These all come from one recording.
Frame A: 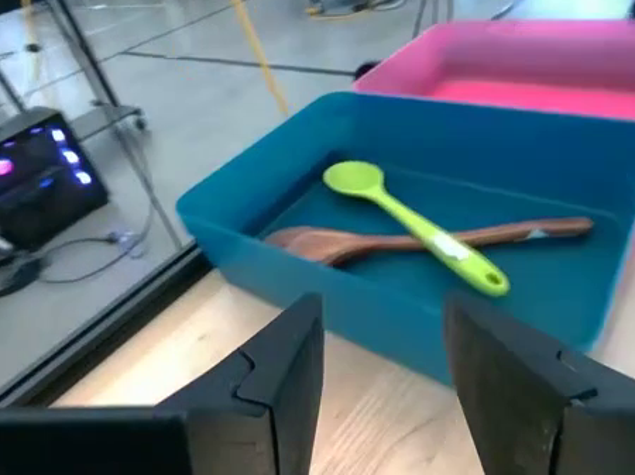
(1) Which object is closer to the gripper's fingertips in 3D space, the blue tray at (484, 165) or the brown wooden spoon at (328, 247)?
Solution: brown wooden spoon
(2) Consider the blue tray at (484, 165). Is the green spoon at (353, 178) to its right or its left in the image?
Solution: left
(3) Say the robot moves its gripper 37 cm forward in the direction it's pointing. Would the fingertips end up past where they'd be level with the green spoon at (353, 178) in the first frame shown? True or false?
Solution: True.
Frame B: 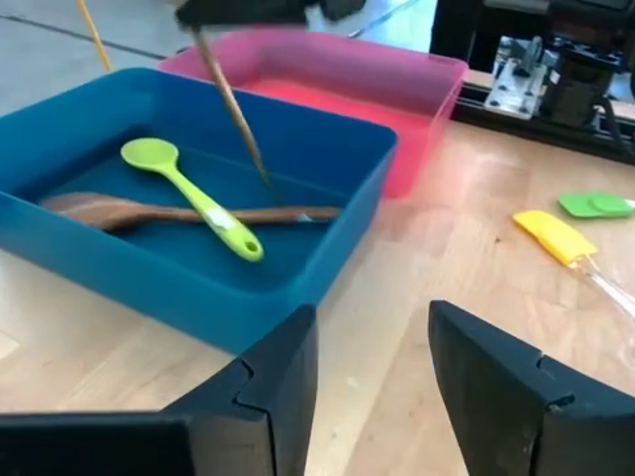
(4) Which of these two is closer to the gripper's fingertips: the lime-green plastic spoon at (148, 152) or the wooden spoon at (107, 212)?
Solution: wooden spoon
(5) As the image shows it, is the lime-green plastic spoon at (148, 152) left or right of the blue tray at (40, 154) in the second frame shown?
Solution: right
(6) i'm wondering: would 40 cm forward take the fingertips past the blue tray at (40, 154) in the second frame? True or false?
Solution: True.
